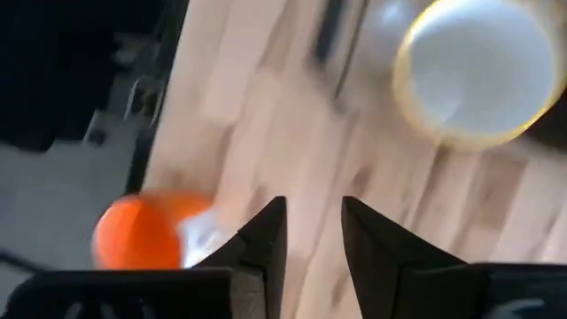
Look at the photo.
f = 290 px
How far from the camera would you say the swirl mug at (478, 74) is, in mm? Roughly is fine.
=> The swirl mug at (478, 74) sits about 159 mm away.
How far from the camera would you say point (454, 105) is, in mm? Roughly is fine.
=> Point (454, 105) sits about 164 mm away.
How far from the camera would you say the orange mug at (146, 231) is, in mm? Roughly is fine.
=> The orange mug at (146, 231) sits about 262 mm away.
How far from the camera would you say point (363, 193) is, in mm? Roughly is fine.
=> Point (363, 193) sits about 317 mm away.
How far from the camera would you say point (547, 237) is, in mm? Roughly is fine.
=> Point (547, 237) sits about 292 mm away.
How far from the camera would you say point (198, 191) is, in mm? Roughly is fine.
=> Point (198, 191) sits about 345 mm away.
